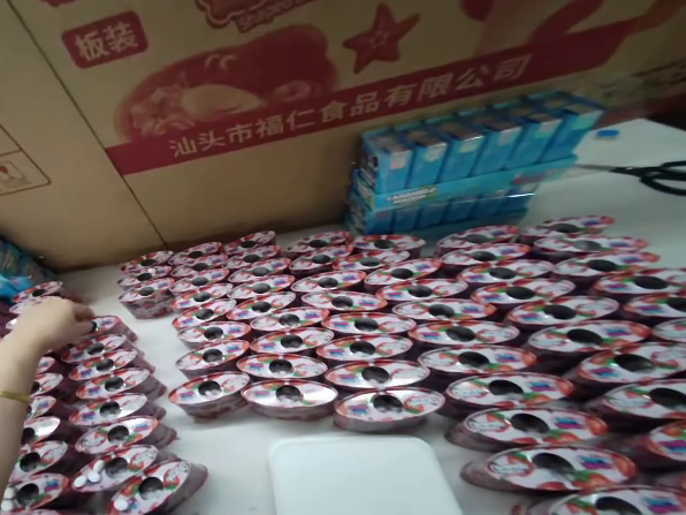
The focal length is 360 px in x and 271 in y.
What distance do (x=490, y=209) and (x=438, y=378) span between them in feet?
1.08

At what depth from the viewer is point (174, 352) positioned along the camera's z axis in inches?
17.69

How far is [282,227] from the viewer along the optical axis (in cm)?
64.4

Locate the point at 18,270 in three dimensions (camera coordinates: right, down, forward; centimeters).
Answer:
(-50.2, 1.4, 44.0)

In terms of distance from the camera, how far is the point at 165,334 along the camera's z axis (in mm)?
473

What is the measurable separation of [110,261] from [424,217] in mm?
517

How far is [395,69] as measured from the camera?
464mm

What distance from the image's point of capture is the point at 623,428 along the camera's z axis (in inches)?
15.83

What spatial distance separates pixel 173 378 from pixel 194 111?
0.43 m

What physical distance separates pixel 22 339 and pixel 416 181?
0.51 meters

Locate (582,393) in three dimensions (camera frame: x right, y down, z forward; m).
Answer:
(0.201, 0.169, 0.426)

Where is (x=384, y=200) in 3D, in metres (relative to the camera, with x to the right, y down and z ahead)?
(0.041, -0.092, 0.533)

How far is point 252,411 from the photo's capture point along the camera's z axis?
378 mm

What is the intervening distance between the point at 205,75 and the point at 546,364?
50.8cm

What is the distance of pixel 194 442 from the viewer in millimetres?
341

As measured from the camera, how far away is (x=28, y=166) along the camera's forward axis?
0.37m

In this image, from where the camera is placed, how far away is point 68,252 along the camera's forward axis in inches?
20.34
